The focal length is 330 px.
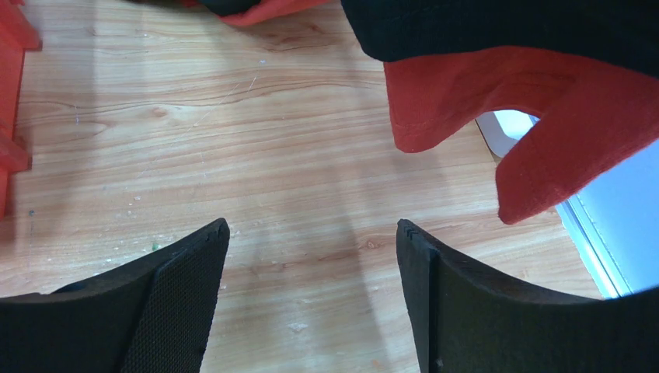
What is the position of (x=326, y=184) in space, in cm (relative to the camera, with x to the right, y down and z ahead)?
(0.0, 0.0, 21.7)

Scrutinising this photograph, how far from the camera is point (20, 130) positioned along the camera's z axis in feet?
0.636

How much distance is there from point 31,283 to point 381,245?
185 mm

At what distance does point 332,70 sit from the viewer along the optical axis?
0.847 feet

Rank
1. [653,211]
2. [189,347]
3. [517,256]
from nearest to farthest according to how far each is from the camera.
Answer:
[189,347] < [517,256] < [653,211]

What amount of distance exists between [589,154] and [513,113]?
0.176 metres

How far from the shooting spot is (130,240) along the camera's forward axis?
180 mm

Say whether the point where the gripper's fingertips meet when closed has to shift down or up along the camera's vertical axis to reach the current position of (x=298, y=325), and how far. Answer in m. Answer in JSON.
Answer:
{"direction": "down", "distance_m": 0.056}

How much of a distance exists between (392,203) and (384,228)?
19mm

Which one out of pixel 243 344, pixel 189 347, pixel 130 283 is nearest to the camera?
pixel 130 283

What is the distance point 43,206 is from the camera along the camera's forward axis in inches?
7.05

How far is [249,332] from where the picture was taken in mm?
173

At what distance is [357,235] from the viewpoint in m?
0.206

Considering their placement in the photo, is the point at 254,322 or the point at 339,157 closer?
the point at 254,322

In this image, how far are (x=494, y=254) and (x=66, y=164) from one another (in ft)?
0.880

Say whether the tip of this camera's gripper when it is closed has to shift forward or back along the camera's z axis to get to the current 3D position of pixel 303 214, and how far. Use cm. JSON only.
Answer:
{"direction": "forward", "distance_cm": 5.6}

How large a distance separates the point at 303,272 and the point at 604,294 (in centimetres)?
20.4

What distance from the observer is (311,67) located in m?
0.256

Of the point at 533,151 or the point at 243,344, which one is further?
the point at 243,344

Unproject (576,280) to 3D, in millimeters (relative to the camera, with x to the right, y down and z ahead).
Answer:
(168, 64, 222)

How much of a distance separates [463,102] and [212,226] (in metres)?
0.109

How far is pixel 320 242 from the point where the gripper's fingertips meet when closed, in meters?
0.053

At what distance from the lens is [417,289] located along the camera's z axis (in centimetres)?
11.5

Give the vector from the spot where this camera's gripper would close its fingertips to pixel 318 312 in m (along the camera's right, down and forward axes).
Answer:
(0.001, 0.051, 0.034)

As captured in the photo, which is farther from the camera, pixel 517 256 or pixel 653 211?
pixel 653 211

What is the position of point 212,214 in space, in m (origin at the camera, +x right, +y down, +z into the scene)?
(-0.066, 0.017, 0.195)

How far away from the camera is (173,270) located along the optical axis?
0.309 feet
